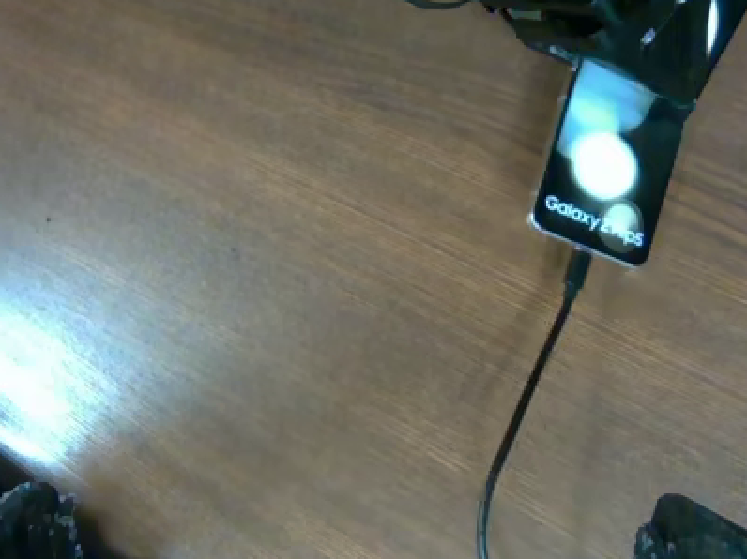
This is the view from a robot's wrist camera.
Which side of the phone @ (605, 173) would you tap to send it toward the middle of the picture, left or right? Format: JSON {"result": "right"}
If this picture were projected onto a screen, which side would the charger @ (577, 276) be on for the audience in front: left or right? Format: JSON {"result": "right"}
